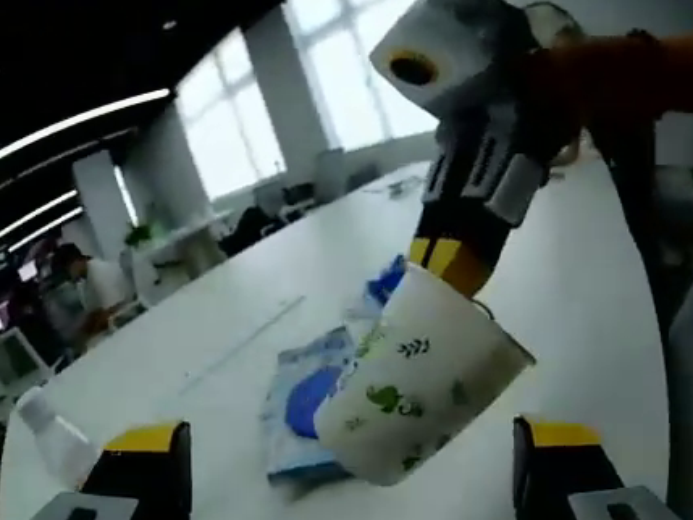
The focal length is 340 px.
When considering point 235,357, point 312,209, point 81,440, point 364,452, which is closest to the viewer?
point 364,452

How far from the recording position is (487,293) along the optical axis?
0.442m

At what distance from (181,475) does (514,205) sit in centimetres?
16.3

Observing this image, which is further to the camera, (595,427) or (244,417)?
(244,417)

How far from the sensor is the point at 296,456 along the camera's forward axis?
26.7cm

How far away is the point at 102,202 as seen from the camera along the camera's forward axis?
460.3 centimetres

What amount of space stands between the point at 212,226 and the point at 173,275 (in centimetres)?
178.1

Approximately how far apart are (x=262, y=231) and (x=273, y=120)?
1299 millimetres

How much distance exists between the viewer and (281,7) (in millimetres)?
2555

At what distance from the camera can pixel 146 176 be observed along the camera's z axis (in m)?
5.349

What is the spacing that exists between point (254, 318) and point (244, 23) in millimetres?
3531

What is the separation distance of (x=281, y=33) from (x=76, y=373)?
3186 millimetres

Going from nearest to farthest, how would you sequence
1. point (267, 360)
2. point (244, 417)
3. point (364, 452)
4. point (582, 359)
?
point (364, 452) < point (582, 359) < point (244, 417) < point (267, 360)

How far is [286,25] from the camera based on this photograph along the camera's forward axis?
2629 mm

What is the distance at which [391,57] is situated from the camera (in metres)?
0.156

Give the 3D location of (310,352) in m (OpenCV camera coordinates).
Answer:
(-0.044, 0.116, 0.418)

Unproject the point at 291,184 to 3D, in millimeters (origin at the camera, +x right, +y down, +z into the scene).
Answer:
(-568, -786, 3496)

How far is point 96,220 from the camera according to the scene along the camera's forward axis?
4.480 metres

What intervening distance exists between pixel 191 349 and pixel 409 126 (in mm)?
2454

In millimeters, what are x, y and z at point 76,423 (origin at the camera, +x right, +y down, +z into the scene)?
(-492, 290, 425)

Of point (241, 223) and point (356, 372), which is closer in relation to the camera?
point (356, 372)

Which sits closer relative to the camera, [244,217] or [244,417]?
[244,417]

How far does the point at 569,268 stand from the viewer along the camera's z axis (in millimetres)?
415
